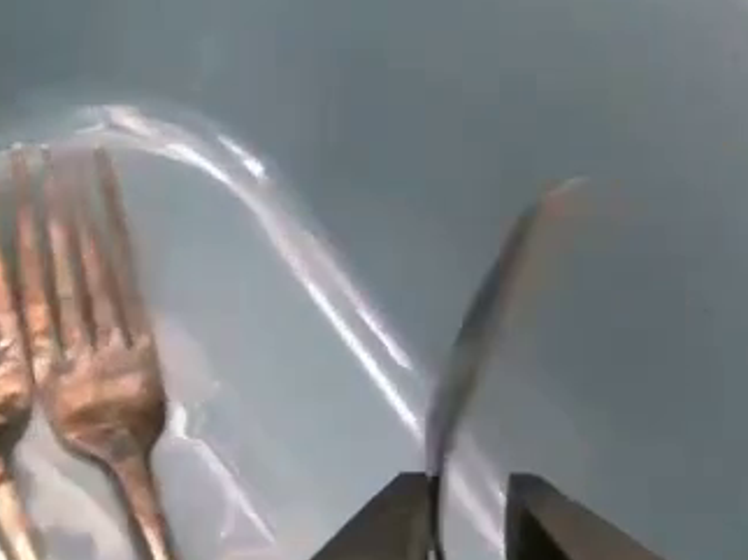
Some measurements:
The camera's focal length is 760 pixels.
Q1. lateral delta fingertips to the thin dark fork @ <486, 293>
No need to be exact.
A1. Right: 1 centimeter

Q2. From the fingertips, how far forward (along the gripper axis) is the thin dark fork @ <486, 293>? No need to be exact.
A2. Approximately 8 centimeters

